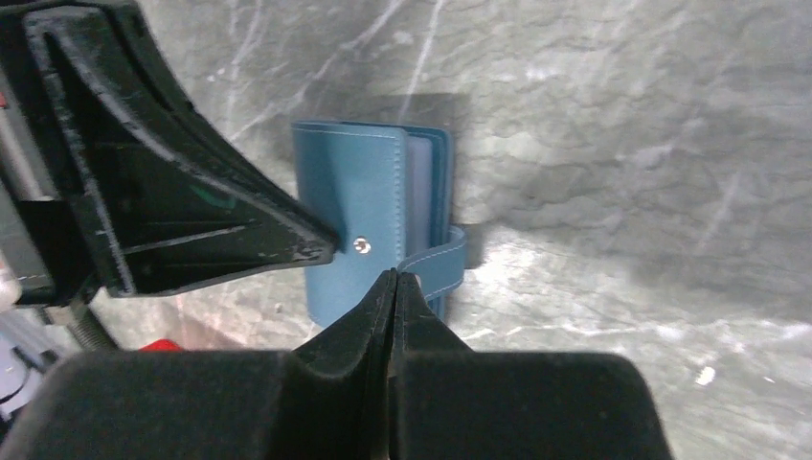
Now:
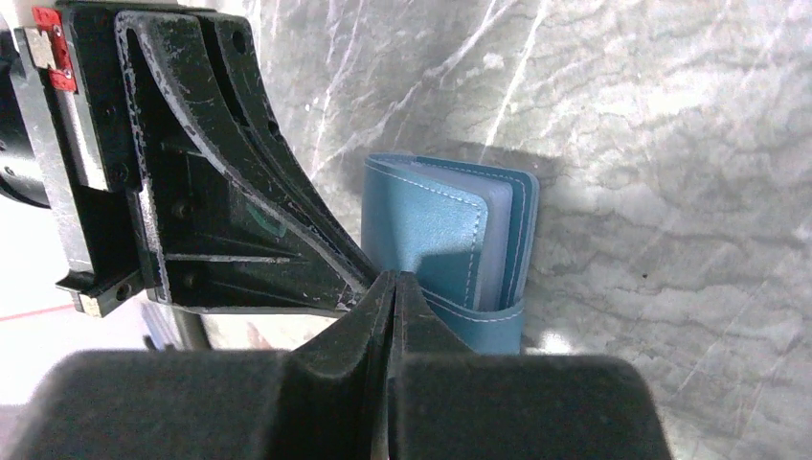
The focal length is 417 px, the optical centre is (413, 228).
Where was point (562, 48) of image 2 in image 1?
[460, 29]
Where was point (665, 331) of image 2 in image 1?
[546, 233]
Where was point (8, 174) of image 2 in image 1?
out of view
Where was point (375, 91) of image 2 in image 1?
[290, 62]
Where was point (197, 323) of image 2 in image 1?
[90, 318]
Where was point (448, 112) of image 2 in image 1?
[367, 81]
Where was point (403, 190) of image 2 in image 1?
[340, 152]
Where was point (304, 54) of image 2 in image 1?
[199, 23]
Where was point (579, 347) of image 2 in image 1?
[492, 256]
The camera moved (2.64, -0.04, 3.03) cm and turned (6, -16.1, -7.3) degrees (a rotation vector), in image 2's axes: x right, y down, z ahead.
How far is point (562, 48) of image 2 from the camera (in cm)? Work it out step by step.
Same point in image 1: (460, 29)
Lens distortion: small
Without the rotation = (460, 29) rotated by (-6, 16.1, 7.3) degrees = (605, 82)
Parallax in x = 605 - 562 = 43 px
Pixels from centre = 605 - 413 = 192 px
Depth = (focal length · move right - pixels from centre · move ahead) / parallax = (417 · 2.64 - 192 · 3.03) / 43 = (1100.88 - 581.76) / 43 = 519.12 / 43 = 12.1 cm
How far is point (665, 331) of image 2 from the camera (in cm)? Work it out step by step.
Same point in image 1: (546, 233)
Lens distortion: small
Without the rotation = (546, 233) rotated by (-6, 16.1, 7.3) degrees = (689, 309)
Parallax in x = 689 - 665 = 24 px
Pixels from centre = 689 - 413 = 276 px
Depth = (focal length · move right - pixels from centre · move ahead) / parallax = (417 · 2.64 - 276 · 3.03) / 24 = (1100.88 - 836.28) / 24 = 264.6 / 24 = 11.0 cm
